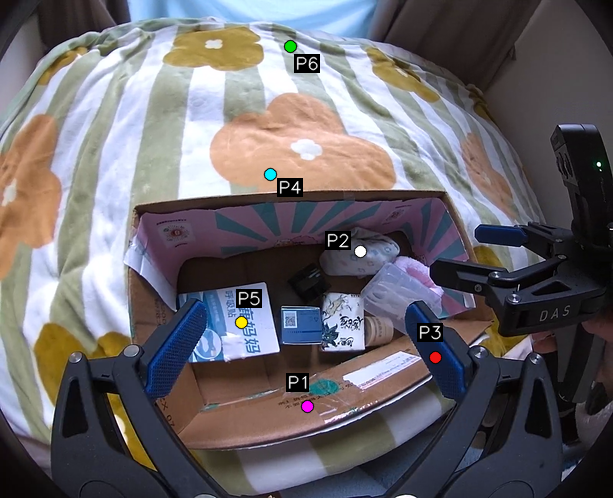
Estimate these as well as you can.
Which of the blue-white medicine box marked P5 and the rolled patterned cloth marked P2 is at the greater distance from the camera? the rolled patterned cloth
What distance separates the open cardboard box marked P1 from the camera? 14.1 cm
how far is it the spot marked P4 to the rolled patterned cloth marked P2 15.6 cm
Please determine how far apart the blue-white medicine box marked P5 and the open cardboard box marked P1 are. 9.2 cm
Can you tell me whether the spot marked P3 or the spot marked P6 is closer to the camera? the spot marked P3
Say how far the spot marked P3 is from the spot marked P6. 69.8 cm
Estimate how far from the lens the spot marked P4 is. 30.2 cm
